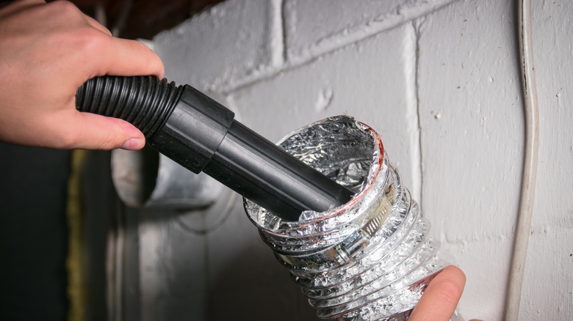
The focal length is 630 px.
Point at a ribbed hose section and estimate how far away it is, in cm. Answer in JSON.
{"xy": [130, 100], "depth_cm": 52.9}
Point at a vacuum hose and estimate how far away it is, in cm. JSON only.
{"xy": [212, 144], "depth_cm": 55.0}
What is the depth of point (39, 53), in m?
0.495
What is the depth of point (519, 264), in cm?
64.3
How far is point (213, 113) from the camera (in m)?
0.555
